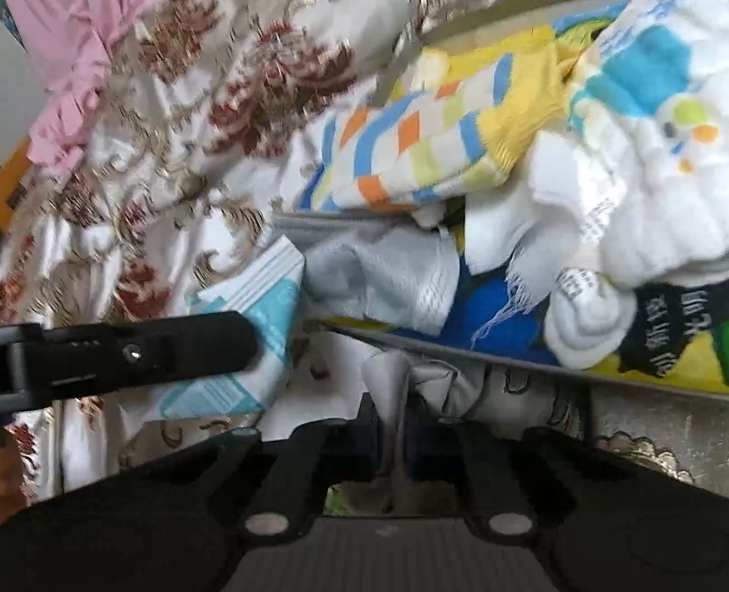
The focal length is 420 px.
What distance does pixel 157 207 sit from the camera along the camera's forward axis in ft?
1.269

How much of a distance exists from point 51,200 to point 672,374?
675 millimetres

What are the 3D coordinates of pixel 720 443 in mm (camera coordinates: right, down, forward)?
(119, 50, 94)

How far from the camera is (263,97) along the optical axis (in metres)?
0.362

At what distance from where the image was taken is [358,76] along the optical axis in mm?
364

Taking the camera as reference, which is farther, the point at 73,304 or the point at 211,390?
the point at 73,304

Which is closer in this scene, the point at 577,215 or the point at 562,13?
the point at 577,215

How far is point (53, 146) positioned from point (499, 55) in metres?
0.730

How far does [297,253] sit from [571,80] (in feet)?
0.420

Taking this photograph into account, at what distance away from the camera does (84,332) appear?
8.8 cm

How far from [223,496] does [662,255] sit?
0.113 metres

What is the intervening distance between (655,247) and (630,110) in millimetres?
50

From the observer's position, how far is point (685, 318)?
3.63 inches

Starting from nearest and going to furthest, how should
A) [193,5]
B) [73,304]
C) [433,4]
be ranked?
[433,4], [73,304], [193,5]

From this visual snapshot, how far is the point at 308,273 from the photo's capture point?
0.145 m

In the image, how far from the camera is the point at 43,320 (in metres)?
0.339

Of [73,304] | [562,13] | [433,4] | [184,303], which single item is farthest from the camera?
[73,304]

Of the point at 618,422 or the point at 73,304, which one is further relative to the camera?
the point at 73,304

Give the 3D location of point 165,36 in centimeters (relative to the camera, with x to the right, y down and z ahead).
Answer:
(-28.9, -36.9, 45.7)

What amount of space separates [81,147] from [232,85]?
1.222 ft

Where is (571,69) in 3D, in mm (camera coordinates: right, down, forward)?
(85, -96, 139)

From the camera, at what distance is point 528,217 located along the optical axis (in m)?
0.124

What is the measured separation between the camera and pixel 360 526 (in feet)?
0.183
